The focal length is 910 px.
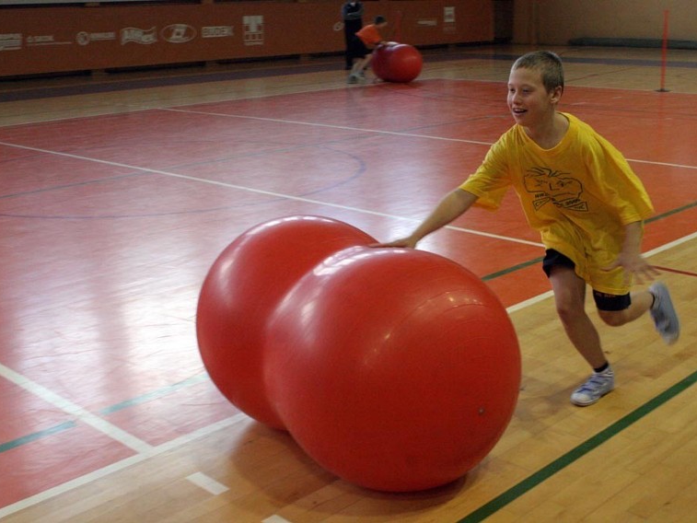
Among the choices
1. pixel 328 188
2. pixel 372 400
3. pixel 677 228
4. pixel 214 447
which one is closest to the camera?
pixel 372 400

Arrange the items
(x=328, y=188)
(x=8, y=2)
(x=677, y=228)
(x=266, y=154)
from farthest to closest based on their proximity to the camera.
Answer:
(x=8, y=2), (x=266, y=154), (x=328, y=188), (x=677, y=228)

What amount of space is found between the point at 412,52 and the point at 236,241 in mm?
14712

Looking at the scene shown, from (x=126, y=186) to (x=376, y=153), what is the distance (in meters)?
3.06

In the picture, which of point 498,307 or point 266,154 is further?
point 266,154

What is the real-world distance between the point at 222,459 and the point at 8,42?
17.0 m

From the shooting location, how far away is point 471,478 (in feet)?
11.7

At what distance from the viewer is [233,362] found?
3.67 m

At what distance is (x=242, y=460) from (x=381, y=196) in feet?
16.9

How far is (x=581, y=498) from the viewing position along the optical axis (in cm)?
337

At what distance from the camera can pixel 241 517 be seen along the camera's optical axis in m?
3.32

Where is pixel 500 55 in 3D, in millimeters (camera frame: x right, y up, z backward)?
(4151, 5622, -24926)

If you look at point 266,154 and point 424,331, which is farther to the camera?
point 266,154

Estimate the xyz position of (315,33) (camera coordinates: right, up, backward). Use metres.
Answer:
(-0.85, 5.85, -23.48)

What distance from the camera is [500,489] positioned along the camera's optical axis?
3.46 metres

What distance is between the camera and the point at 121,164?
34.8 feet

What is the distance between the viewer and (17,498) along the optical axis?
3.50 m

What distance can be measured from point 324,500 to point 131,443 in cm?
98

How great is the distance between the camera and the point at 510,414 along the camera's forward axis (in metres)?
3.40

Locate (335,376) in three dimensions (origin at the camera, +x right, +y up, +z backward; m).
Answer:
(-0.04, -0.39, -3.14)

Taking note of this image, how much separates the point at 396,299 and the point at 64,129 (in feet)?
36.6

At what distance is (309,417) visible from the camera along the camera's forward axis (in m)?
3.23

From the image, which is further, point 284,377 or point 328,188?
point 328,188
